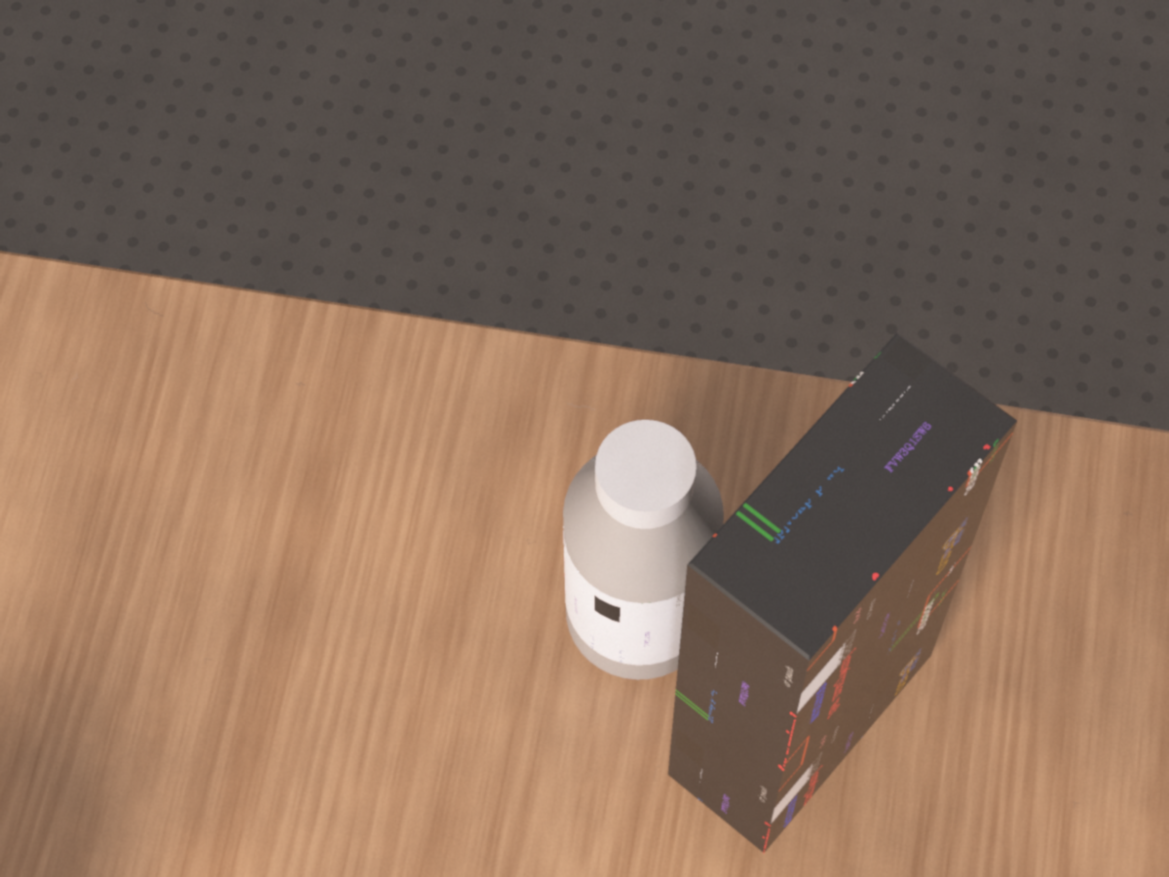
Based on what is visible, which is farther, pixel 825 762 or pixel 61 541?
pixel 61 541

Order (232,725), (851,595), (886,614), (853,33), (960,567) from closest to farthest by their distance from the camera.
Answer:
(851,595) → (886,614) → (960,567) → (232,725) → (853,33)

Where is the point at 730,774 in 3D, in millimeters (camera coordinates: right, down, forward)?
(45, 104, 772)

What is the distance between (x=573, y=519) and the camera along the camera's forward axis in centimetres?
76.7

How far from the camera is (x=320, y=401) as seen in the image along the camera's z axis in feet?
2.90

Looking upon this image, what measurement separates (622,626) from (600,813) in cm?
6.9

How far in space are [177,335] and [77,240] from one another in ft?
3.38

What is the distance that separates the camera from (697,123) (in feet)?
6.34

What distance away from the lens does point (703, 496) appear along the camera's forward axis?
29.96 inches

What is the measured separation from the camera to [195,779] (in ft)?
2.71

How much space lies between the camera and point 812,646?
64.3cm

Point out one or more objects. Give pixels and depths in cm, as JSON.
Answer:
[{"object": "bottle", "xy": [635, 547], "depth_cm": 75.2}]

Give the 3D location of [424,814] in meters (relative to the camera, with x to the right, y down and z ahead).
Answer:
(-0.053, 0.124, 0.821)

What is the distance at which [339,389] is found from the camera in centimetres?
88.6

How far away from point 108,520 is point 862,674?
0.28 meters

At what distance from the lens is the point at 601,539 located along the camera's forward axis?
756 millimetres

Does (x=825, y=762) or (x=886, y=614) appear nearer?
(x=886, y=614)

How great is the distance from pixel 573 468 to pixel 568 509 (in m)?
0.10
